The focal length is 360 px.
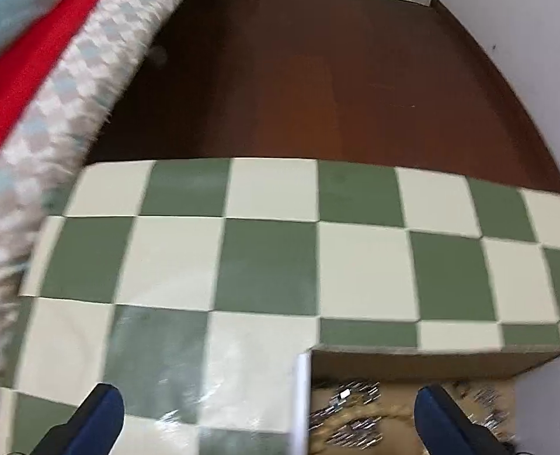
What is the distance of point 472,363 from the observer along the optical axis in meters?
0.175

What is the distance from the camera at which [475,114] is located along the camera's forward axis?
1112 millimetres

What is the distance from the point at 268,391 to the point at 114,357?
0.109 m

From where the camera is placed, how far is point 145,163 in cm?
31.5

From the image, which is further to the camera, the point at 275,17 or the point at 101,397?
the point at 275,17

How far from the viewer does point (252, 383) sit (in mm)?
212

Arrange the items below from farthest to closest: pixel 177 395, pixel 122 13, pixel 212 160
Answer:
pixel 122 13 > pixel 212 160 > pixel 177 395

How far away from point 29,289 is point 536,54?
4.922 feet

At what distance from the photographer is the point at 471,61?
4.470 ft

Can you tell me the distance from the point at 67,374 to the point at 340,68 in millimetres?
1247

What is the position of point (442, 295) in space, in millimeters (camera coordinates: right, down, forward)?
(125, 48, 250)

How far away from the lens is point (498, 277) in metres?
0.261

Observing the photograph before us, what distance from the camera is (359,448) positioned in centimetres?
18.8

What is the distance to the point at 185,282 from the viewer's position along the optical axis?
9.82 inches

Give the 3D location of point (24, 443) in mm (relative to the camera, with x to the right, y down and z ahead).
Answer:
(-184, 146, 173)

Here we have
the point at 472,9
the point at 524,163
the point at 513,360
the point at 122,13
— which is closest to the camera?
the point at 513,360

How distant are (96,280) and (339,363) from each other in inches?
7.50

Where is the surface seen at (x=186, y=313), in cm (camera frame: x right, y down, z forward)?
(-6.5, 5.8, 23.6)

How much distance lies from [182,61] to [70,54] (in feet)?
2.795

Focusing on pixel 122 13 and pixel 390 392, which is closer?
pixel 390 392

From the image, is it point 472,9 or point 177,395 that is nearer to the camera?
point 177,395

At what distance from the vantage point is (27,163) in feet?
1.031

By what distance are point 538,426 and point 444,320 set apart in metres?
0.108
